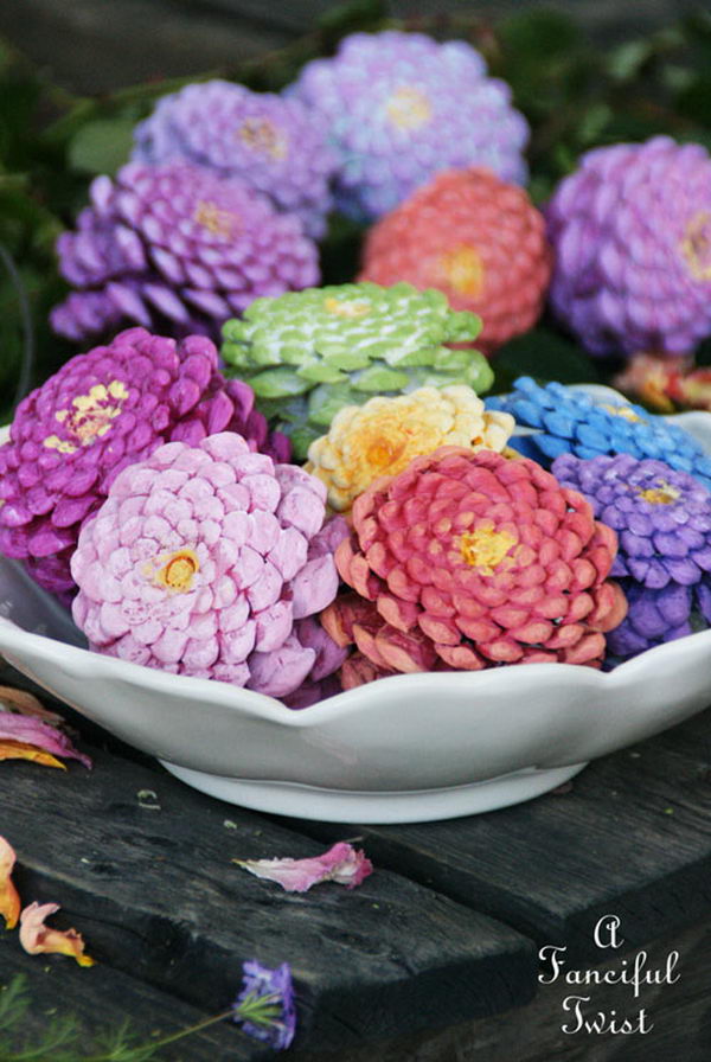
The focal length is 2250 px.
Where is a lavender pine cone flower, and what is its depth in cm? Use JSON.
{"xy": [209, 565], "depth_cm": 55.0}
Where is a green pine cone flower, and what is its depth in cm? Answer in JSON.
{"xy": [347, 352], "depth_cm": 62.5}
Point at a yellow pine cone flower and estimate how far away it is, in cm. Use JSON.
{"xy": [401, 436], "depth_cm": 59.0}
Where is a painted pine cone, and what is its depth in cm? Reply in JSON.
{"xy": [474, 568], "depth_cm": 54.5}
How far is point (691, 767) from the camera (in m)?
0.608
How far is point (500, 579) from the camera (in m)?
0.544
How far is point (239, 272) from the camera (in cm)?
74.0
